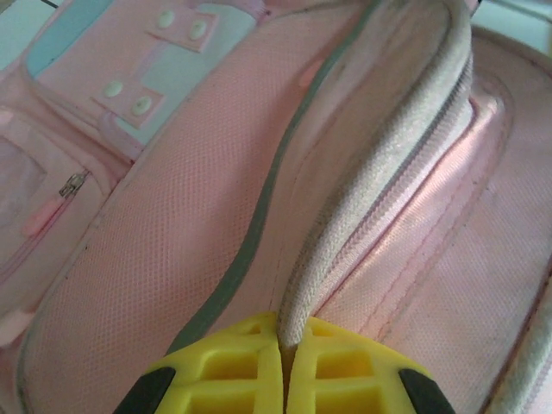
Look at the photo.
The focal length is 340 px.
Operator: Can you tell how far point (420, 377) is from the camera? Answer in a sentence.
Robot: The depth is 61 millimeters.
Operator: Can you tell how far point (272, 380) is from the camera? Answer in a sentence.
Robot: The depth is 61 millimeters.
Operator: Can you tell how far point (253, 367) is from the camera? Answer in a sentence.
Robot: The depth is 71 millimeters.
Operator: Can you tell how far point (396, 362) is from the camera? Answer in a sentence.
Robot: The depth is 66 millimeters.
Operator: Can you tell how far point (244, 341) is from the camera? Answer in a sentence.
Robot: The depth is 75 millimeters.
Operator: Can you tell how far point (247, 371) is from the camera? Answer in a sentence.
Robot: The depth is 72 millimeters.
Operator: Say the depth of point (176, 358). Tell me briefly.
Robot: 68 millimeters or so.
